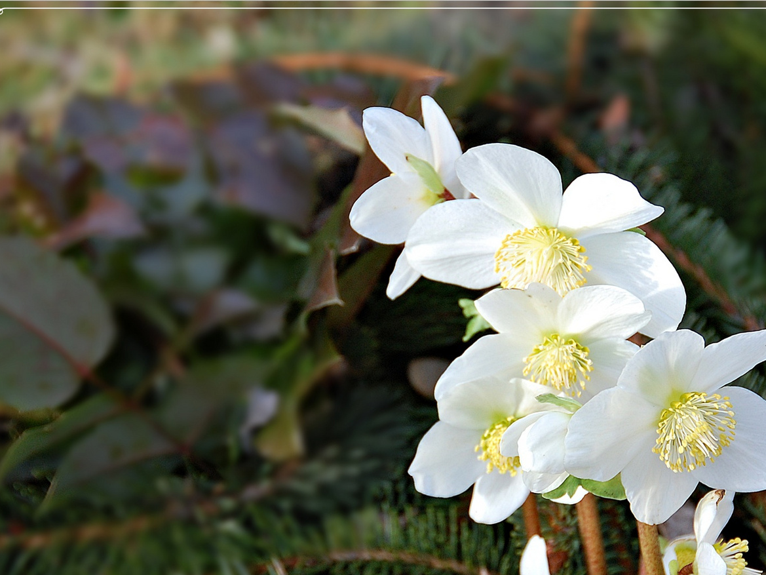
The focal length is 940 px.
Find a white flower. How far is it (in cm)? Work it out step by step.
Pixel: (545, 232)
Endpoints: (432, 209), (673, 266)
Apparent size = sqrt((673 - 432)^2 + (266 - 209)^2) = 248 px
True size: about 7.1 cm
Distance = focal length * true size / apparent size = 940 * 7.1 / 248 = 26.9 cm
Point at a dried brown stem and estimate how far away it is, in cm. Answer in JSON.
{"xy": [597, 560], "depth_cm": 30.5}
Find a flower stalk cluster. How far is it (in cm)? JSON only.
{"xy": [576, 374], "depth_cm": 26.5}
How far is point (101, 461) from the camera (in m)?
0.410
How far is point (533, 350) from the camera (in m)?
0.270
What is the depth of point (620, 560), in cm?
32.6
